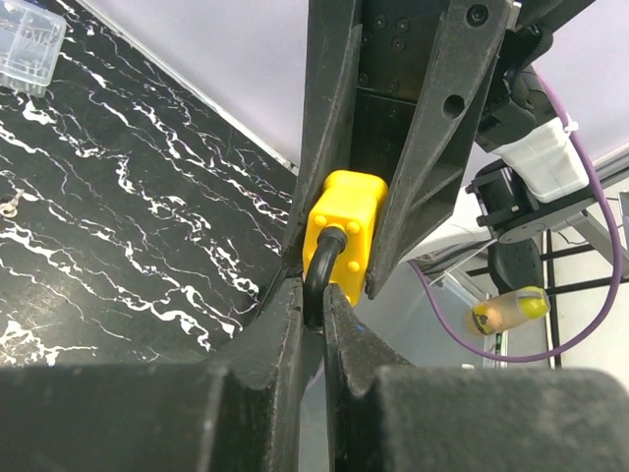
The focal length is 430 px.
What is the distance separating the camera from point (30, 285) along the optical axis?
498mm

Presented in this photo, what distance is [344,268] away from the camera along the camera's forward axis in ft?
0.53

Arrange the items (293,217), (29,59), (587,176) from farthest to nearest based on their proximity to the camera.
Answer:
(29,59) → (587,176) → (293,217)

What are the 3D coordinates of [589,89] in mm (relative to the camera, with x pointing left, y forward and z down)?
(-410, 623, -217)

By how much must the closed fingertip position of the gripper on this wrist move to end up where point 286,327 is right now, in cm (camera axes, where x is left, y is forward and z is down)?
(0.6, -5.3, 0.2)

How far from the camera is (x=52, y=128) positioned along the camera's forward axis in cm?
59.9

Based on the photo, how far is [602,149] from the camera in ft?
2.22

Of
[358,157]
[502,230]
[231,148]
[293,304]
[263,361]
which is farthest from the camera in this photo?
[231,148]

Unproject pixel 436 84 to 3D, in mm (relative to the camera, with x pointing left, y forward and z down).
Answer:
(-48, 167, -60)

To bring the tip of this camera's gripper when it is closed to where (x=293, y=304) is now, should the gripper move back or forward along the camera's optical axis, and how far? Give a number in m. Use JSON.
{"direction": "back", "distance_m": 0.034}

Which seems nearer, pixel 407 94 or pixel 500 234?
pixel 407 94

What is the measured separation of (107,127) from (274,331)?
2.171 ft

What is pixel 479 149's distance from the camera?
73.4 cm

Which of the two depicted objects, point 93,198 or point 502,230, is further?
point 93,198

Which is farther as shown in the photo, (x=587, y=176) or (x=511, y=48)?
(x=587, y=176)

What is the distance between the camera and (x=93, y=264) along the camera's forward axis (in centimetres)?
55.0

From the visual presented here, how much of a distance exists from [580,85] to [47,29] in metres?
0.79

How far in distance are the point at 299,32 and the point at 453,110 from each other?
0.61m

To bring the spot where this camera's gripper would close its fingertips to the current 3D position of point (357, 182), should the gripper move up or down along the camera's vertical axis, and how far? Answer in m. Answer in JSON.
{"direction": "up", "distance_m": 0.041}

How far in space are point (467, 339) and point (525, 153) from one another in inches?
24.88

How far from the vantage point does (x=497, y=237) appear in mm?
514

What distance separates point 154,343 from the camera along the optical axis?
55.0cm

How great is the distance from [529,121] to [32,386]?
0.32 meters

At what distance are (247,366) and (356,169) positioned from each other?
0.17 metres

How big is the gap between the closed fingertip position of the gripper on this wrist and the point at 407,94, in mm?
107

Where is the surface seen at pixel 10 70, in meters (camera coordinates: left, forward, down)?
(0.401, 0.561, -0.218)

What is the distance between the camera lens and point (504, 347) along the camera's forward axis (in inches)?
38.83
